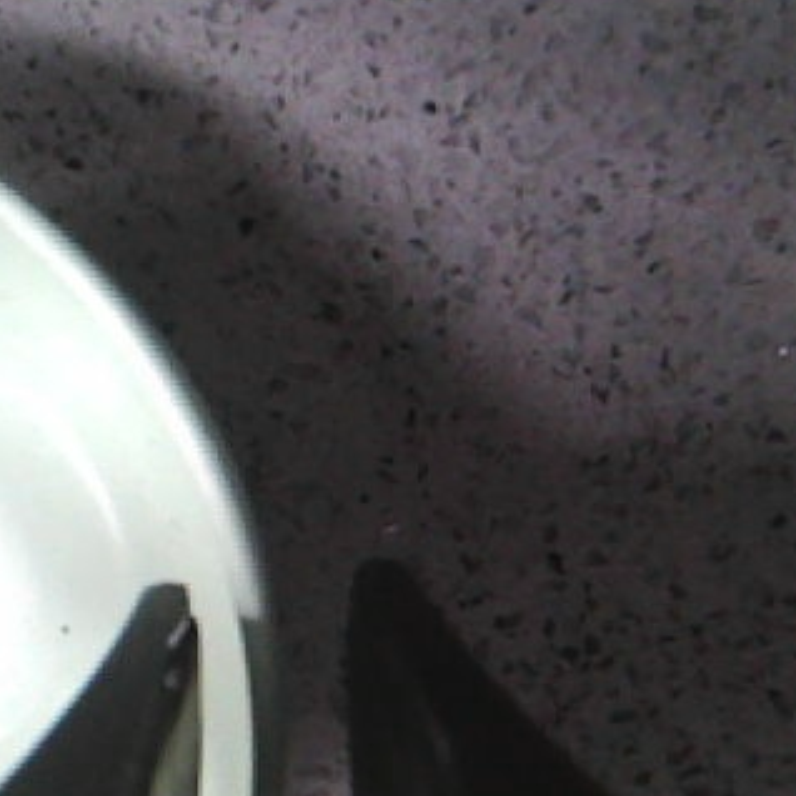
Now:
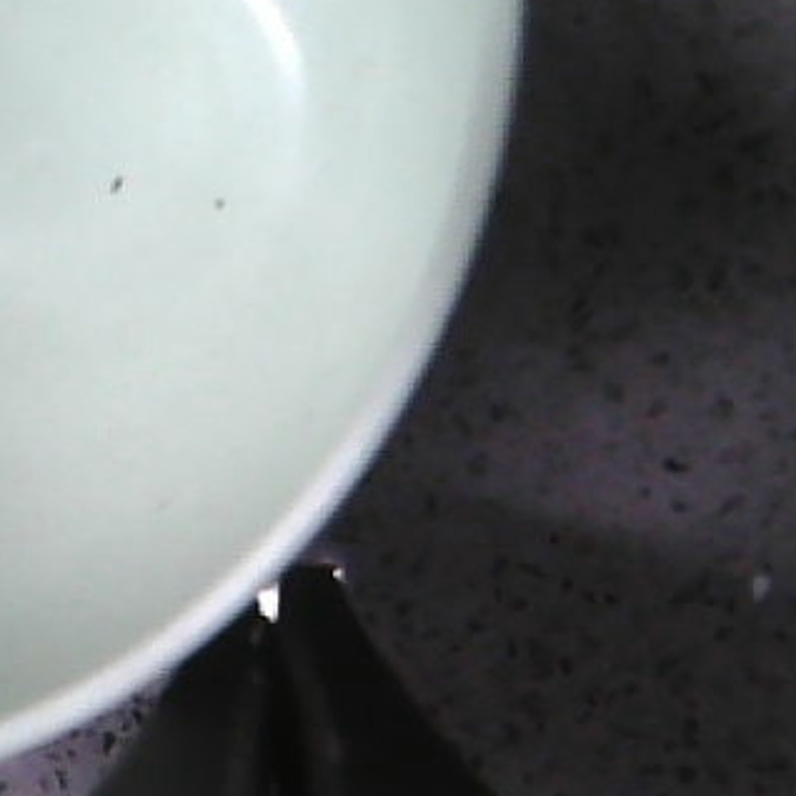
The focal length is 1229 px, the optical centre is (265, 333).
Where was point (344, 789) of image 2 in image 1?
on the gripper
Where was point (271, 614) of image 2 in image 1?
on the gripper
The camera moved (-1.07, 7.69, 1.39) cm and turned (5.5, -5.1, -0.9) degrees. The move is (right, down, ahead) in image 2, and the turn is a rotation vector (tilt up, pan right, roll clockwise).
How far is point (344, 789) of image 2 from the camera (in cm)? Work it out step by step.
Match in image 1: it moves with the camera, so can't triangulate
Depth by eye ~ 7.7 cm
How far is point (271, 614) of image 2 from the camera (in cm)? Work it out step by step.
Match in image 1: it moves with the camera, so can't triangulate
Depth by eye ~ 10.3 cm
